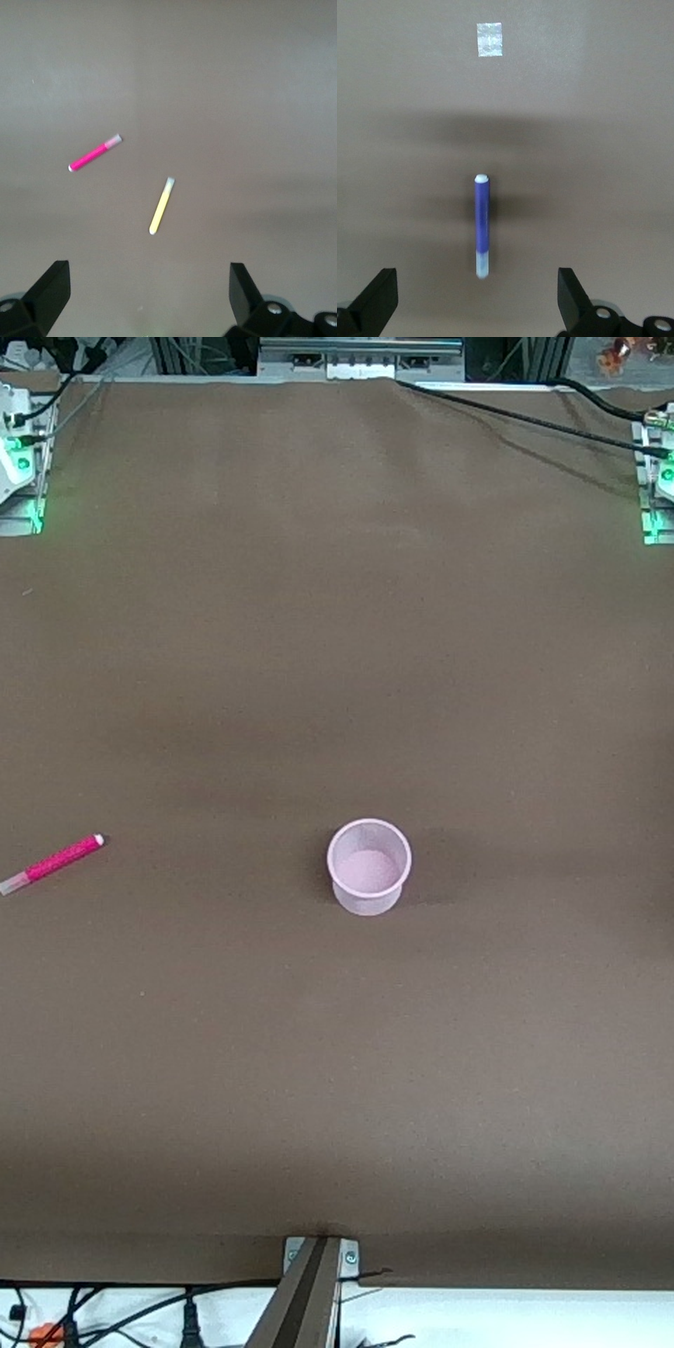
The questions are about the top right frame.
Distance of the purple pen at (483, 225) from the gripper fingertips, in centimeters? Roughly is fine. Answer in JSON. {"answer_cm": 15}
